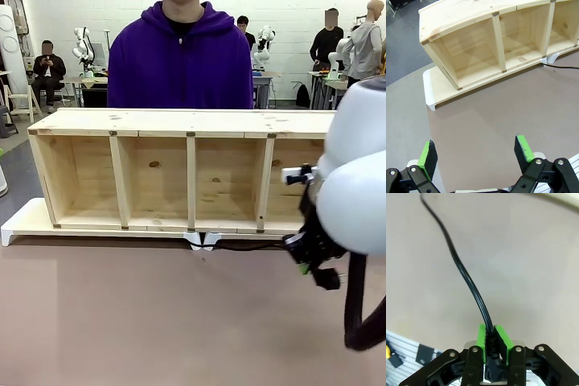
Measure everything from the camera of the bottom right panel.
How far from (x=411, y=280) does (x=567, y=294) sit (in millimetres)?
365

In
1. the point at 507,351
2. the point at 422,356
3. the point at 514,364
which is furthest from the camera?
the point at 422,356

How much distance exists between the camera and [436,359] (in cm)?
9.3

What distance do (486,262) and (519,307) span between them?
120 millimetres

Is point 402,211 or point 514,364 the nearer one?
point 514,364

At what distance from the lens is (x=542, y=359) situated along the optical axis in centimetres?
8.9

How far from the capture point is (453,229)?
0.995 feet

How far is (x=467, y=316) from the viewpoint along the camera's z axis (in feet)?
1.04

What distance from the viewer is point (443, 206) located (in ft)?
0.98

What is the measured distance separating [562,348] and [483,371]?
0.32 m

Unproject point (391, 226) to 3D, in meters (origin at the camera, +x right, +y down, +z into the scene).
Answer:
(-0.239, -0.164, 0.309)

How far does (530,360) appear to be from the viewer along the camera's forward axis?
95 mm

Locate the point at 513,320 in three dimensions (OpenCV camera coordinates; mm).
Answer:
(68, 67, 314)

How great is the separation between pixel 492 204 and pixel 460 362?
12.48 inches

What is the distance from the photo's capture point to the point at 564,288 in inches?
11.90

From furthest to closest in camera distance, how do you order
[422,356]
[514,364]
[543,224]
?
[422,356] > [543,224] > [514,364]

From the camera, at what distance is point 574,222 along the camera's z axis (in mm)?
287

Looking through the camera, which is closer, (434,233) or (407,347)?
(434,233)

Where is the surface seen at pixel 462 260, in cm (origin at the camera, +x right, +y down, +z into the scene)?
(-4.3, -6.2, 30.8)

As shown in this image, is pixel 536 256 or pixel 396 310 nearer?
pixel 536 256

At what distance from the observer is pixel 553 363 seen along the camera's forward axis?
0.08m

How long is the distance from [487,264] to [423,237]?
0.531ft

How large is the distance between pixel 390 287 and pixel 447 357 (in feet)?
1.02
